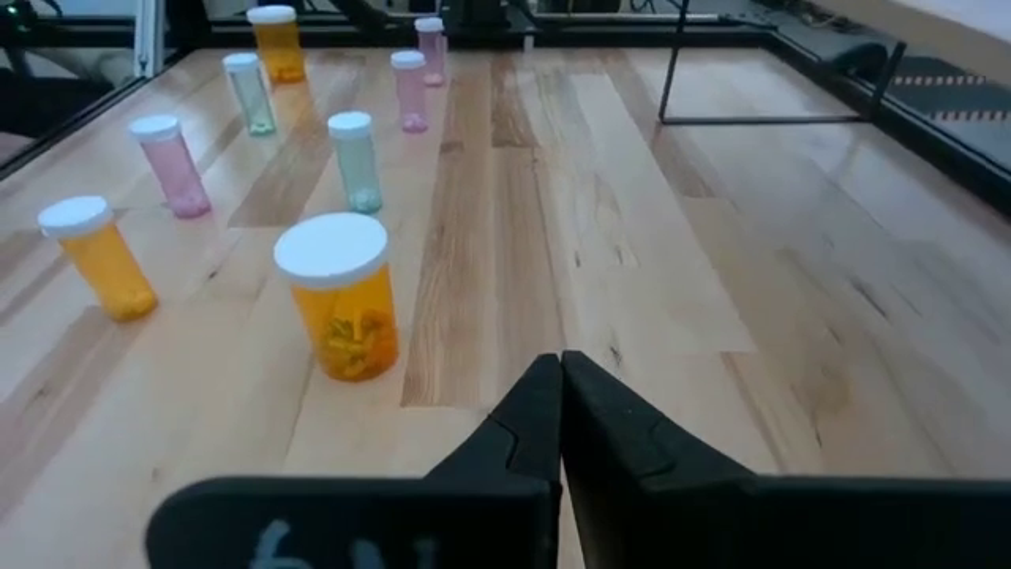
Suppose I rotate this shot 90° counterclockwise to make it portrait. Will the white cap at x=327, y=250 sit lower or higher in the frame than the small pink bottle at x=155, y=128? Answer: Higher.
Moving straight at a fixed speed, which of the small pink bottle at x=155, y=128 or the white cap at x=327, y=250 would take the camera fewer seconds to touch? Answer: The white cap.
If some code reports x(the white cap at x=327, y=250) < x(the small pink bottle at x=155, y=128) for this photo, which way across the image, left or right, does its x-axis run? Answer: Left.
